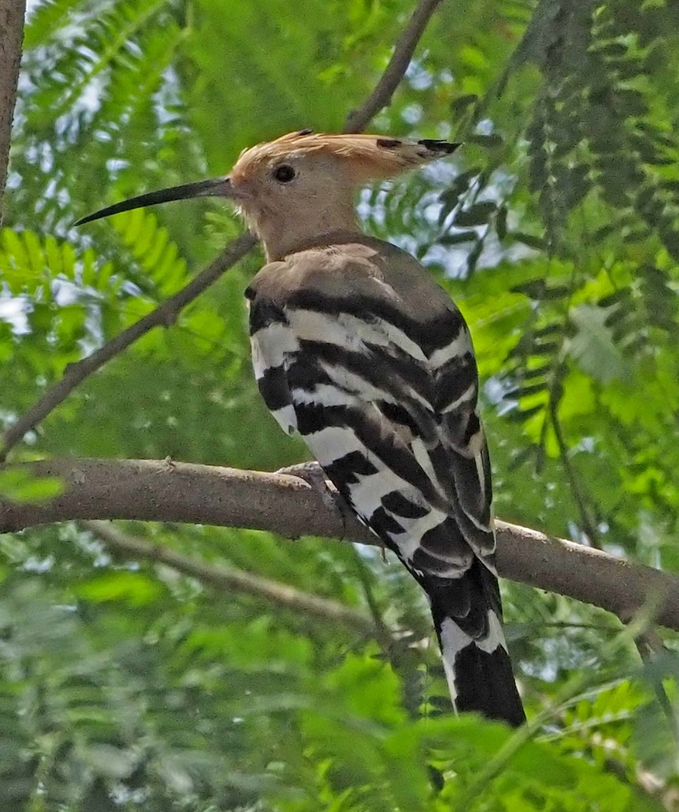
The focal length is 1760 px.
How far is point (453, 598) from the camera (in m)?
0.549
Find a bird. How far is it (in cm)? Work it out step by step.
Position in the image: (377, 381)
Edge pixels: (279, 138), (514, 723)
Size in pixels = sqrt((514 - 279)^2 + (723 - 138)^2) = 630 px
Physical size: about 21.5 cm
Depth = focal length * physical size / size in pixels = 1760 * 21.5 / 630 = 60.1 cm
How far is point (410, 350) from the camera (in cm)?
61.3
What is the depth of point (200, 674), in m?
0.399
